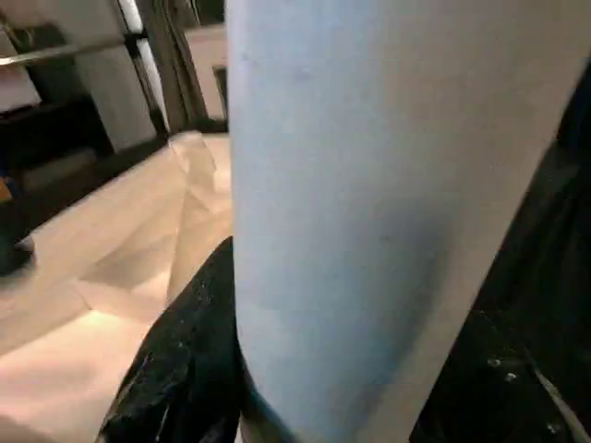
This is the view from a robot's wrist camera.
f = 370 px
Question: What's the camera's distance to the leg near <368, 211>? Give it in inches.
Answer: About 1.8 in from the camera.

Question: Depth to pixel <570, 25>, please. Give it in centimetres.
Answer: About 3.9 cm.

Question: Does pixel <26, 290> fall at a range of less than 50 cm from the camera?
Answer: yes

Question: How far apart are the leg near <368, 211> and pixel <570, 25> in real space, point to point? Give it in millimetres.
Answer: I'd say 29 mm.

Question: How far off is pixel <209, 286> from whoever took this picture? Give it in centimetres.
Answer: That's 7.5 cm.

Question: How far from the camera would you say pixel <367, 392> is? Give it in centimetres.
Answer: The depth is 6.2 cm.

